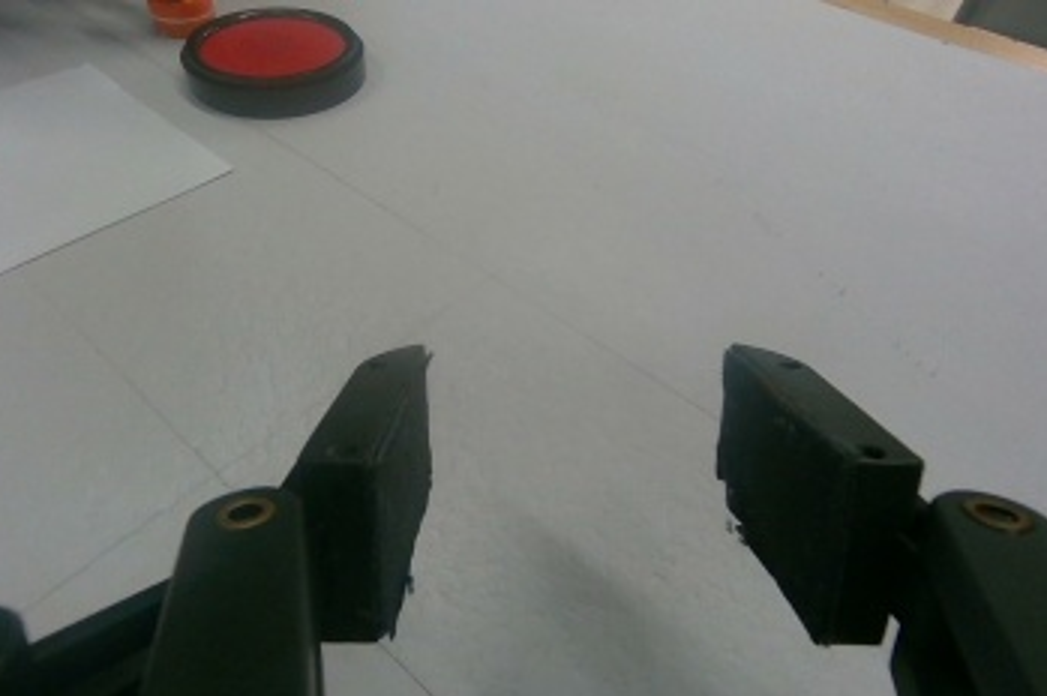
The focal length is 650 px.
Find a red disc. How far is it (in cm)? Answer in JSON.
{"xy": [265, 49], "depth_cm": 25.3}
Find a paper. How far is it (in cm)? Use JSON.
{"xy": [40, 160], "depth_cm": 21.6}
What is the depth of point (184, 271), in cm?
18.7
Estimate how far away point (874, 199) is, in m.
0.233
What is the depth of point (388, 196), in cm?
21.6
